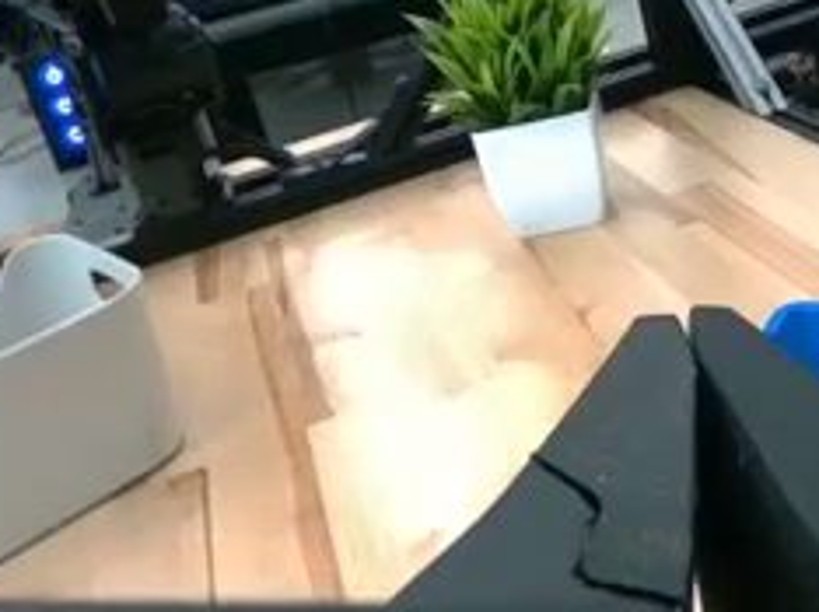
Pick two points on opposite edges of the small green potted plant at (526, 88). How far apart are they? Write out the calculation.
Physical size ≈ 8.6 cm
Endpoints: (441, 111), (597, 70)
Size in pixels = √((597 − 441)² + (111 − 70)²) = 161 px
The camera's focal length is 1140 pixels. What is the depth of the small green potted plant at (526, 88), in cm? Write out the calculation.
Depth = focal length × physical size ÷ size in pixels = 1140 × 8.6 ÷ 161 = 60.9 cm
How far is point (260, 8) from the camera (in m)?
1.220
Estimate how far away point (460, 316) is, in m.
0.566
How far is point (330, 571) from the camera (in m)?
0.399
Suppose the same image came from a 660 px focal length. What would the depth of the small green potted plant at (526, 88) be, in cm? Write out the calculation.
Depth = focal length × physical size ÷ size in pixels = 660 × 8.6 ÷ 161 = 35.3 cm
